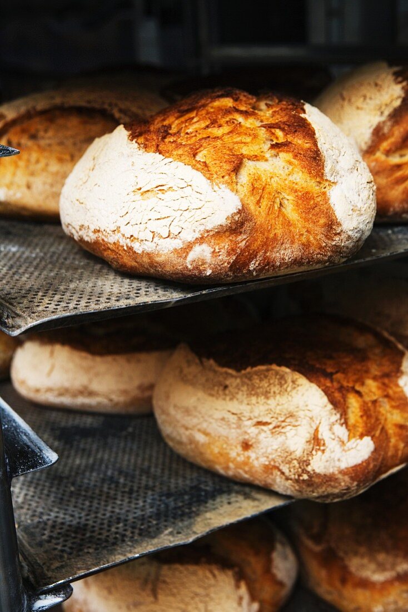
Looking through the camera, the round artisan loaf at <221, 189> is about 81.4cm away.
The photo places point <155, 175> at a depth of 84.0cm.
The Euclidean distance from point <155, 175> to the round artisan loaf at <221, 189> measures 6.4cm.
